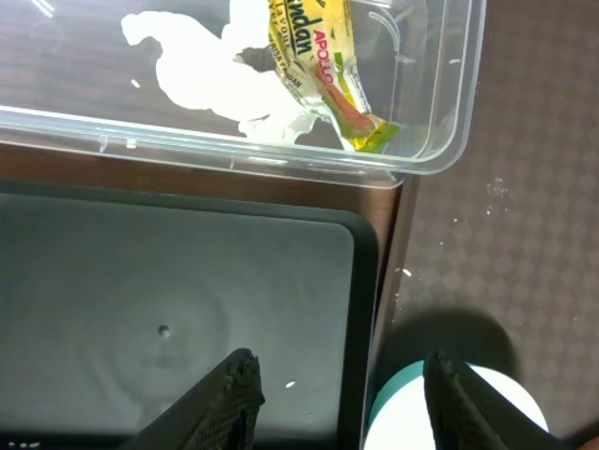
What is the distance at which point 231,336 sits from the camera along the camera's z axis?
282 mm

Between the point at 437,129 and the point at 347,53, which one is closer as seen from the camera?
the point at 437,129

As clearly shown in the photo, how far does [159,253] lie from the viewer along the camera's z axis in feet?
0.921

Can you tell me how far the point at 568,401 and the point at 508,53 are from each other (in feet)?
0.861

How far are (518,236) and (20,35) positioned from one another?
362 millimetres

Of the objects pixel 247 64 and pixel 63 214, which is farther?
pixel 63 214

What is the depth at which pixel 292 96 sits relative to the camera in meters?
0.227

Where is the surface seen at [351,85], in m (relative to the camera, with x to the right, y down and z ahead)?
(0.033, -0.088, 0.254)

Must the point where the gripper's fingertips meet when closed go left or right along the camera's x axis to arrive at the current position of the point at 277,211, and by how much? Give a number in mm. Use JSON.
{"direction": "left", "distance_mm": 23}

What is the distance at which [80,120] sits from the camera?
262mm

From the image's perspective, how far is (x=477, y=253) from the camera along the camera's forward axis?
28.1cm

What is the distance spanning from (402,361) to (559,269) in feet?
0.445

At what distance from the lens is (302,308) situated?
0.282m

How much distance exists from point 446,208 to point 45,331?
28.3 cm

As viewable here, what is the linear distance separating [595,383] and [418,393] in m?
0.148

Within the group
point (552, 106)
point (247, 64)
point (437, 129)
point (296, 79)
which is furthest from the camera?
point (552, 106)

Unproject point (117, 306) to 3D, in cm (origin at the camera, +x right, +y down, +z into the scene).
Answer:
(-12.0, 5.4, 28.2)

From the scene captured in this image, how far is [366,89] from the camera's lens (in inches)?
10.87

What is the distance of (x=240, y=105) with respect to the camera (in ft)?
0.809

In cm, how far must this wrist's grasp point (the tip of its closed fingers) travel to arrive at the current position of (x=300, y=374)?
20.1

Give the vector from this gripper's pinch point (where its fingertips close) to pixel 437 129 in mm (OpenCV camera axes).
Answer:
(56, -79, 90)

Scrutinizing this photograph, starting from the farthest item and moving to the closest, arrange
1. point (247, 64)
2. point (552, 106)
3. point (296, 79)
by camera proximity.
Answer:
point (552, 106) → point (247, 64) → point (296, 79)

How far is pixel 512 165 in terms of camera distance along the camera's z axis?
0.280 m

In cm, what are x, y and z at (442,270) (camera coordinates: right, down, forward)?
(10.2, 3.3, 28.2)

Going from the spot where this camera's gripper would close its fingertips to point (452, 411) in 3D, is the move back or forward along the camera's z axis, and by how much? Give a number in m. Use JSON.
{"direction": "back", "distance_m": 0.021}

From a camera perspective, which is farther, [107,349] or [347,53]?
[107,349]

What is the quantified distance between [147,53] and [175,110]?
41mm
